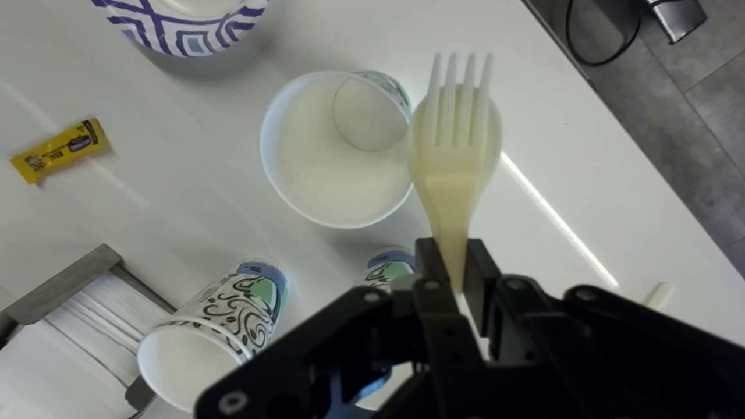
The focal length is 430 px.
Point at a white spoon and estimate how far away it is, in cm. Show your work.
Location: (419, 133)
Endpoints: (411, 174), (493, 174)
Apparent span = 493 - 411 = 82 px
Physical span ≈ 3.5 cm
Depth = focal length * physical span / apparent span = 430 * 3.5 / 82 = 18.4 cm
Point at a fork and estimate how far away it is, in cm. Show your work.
Location: (453, 160)
Endpoints: (411, 174), (493, 174)
Apparent span = 493 - 411 = 82 px
Physical span ≈ 3.5 cm
Depth = focal length * physical span / apparent span = 430 * 3.5 / 82 = 18.4 cm
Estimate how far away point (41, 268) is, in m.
0.460
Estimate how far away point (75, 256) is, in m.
0.445
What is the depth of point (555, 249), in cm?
35.5
